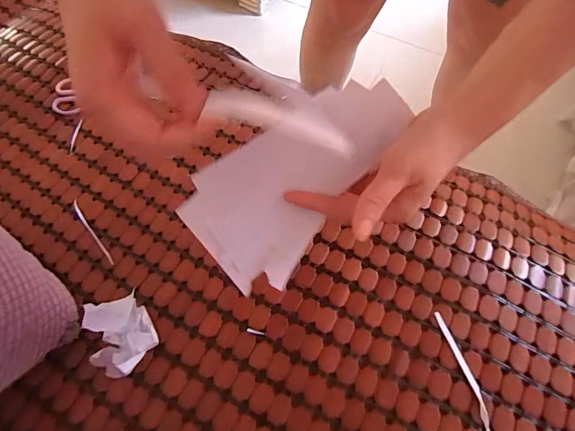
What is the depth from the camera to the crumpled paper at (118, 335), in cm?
34.3
